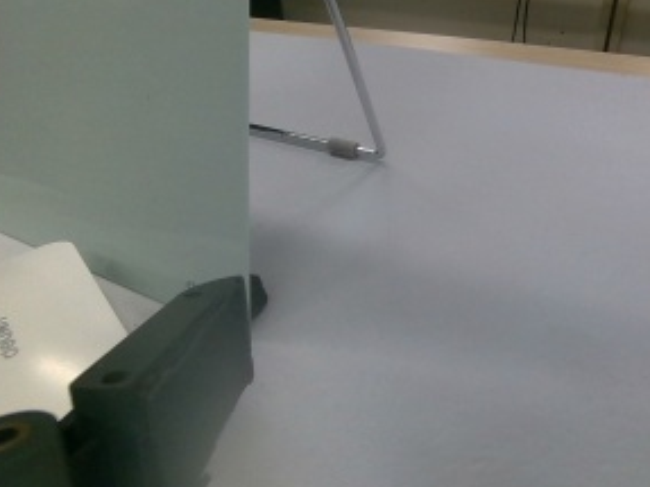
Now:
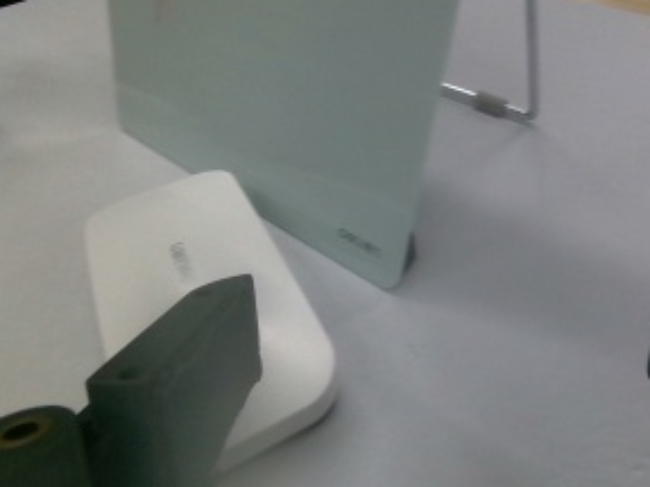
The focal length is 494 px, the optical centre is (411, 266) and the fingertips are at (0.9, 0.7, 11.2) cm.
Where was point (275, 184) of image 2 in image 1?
[117, 245]
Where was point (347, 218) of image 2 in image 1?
[187, 267]
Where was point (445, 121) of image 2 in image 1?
[296, 167]
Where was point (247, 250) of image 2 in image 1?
[79, 314]
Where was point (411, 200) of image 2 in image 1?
[241, 238]
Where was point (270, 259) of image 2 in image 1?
[107, 321]
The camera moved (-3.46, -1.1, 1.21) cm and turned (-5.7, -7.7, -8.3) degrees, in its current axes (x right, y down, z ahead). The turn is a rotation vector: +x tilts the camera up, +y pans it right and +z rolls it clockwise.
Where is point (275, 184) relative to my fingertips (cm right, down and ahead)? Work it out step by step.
Same point in image 1: (117, 245)
Lens distortion: small
Corrected for the turn = (117, 245) rotated by (5.7, 7.7, 8.3) degrees = (207, 163)
Parallax in x = 207 - 275 = -68 px
Pixels from centre = 207 - 411 = -204 px
Depth = (focal length · move right - pixels from centre · move ahead) / parallax = (494 · (-3.46) - (-204) · 1.21) / (-68) = (-1709.24 - (-246.84)) / (-68) = -1462.4 / (-68) = 21.5 cm
Right of the camera = (x - centre x) · depth / focal length = (275 - 411) · 21.5 / 494 = -5.9 cm
Down from the camera = (y - centre y) · depth / focal length = (184 - 266) · 21.5 / 494 = -3.6 cm
From the fingertips = (right, down, depth) - fingertips = (-5.9, -3.6, 21.5) - (0.9, 0.7, 11.2) = (-6.8, -4.3, 10.3) cm
Between the fingers? no
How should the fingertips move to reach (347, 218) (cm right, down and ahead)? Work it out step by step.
Same point in image 1: (187, 267)
Lens distortion: small
Corrected for the turn = (187, 267) rotated by (5.7, 7.7, 8.3) degrees = (267, 193)
Parallax in x = 267 - 347 = -80 px
Pixels from centre = 267 - 411 = -144 px
Depth = (focal length · move right - pixels from centre · move ahead) / parallax = (494 · (-3.46) - (-144) · 1.21) / (-80) = (-1709.24 - (-174.24)) / (-80) = -1535 / (-80) = 19.2 cm
Right of the camera = (x - centre x) · depth / focal length = (347 - 411) · 19.2 / 494 = -2.5 cm
Down from the camera = (y - centre y) · depth / focal length = (218 - 266) · 19.2 / 494 = -1.9 cm
From the fingertips = (right, down, depth) - fingertips = (-2.5, -1.9, 19.2) - (0.9, 0.7, 11.2) = (-3.4, -2.6, 8.0) cm
Between the fingers? no
